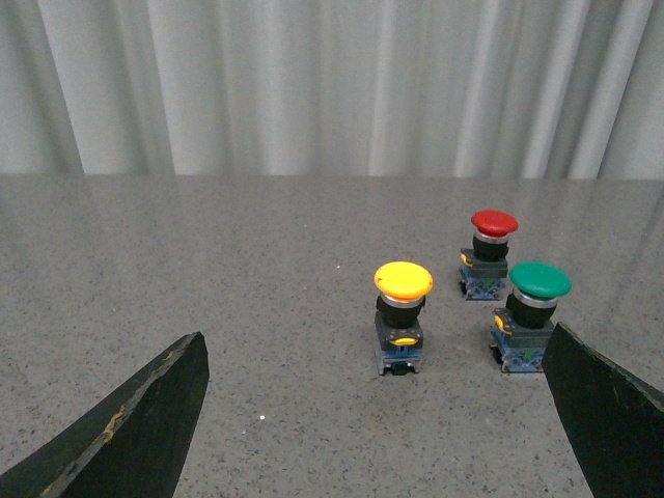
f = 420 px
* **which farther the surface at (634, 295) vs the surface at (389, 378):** the surface at (634, 295)
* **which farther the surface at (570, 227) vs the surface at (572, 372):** the surface at (570, 227)
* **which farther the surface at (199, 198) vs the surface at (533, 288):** the surface at (199, 198)
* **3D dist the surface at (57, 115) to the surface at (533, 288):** 74 cm
